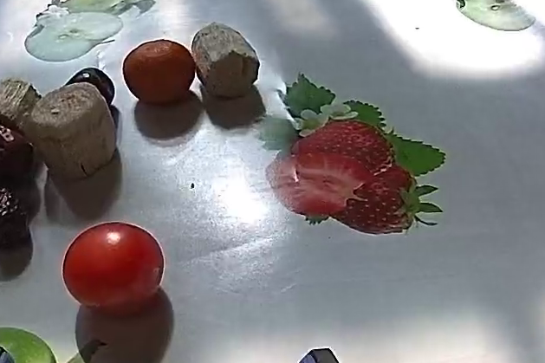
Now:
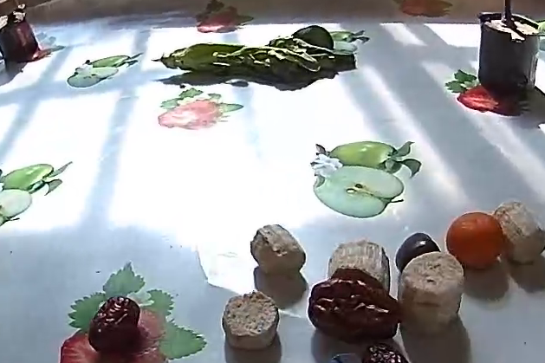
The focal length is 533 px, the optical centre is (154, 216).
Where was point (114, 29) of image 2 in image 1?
out of view
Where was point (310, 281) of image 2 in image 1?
out of view
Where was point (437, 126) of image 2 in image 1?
out of view
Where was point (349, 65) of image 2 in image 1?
out of view
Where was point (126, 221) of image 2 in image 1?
out of view
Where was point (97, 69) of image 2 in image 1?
out of view
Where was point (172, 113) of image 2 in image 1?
out of view
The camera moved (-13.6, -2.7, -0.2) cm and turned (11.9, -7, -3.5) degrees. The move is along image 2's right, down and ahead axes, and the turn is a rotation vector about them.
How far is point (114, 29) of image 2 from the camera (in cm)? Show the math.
In image 1: out of view, so can't triangulate
Depth by eye ≈ 71.6 cm
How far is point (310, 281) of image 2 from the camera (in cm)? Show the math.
In image 1: out of view, so can't triangulate
Depth by eye ≈ 26.9 cm
